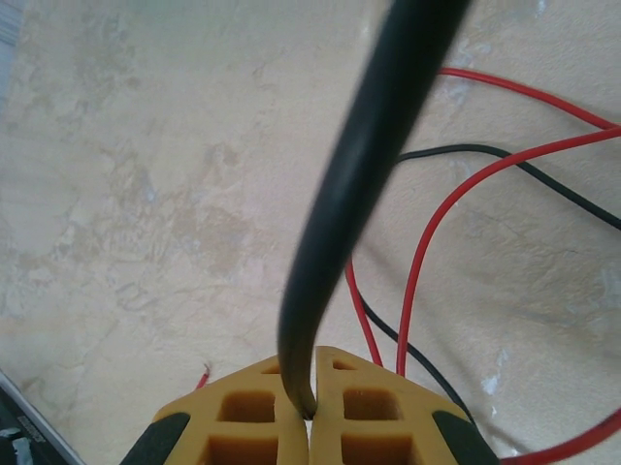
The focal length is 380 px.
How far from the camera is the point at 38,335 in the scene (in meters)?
0.35

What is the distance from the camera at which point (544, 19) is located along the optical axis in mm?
158

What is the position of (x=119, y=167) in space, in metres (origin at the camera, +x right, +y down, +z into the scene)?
(-0.155, -0.052, 0.313)

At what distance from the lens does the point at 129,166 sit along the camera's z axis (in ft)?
1.00

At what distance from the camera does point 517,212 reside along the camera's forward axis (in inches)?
6.12

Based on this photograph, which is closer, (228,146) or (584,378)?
(584,378)

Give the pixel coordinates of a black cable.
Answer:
(361, 165)

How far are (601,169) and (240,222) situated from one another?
0.18 metres

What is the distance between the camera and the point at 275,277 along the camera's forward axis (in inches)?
8.53

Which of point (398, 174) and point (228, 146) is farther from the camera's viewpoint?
point (228, 146)

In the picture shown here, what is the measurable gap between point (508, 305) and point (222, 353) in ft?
0.53

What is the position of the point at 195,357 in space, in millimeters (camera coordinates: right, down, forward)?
(-72, 82, 243)

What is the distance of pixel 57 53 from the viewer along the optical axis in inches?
15.75

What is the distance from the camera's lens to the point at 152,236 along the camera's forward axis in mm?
279

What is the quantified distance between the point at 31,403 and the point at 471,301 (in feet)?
1.28

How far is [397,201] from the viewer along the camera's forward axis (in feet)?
0.60

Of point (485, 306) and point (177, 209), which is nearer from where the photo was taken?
point (485, 306)

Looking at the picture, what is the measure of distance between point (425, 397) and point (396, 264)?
11.5 centimetres
